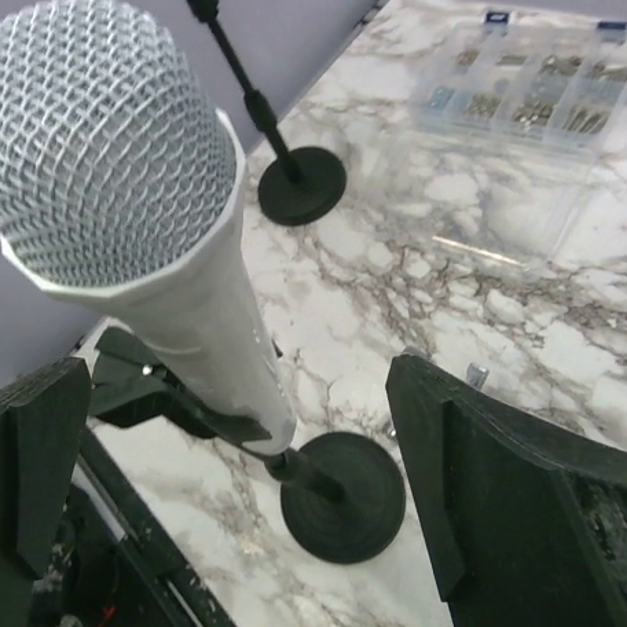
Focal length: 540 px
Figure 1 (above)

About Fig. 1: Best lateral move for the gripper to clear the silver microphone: right.
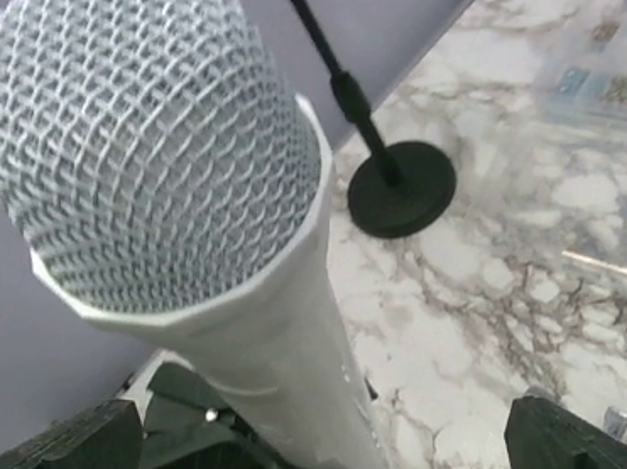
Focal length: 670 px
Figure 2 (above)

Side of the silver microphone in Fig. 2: left.
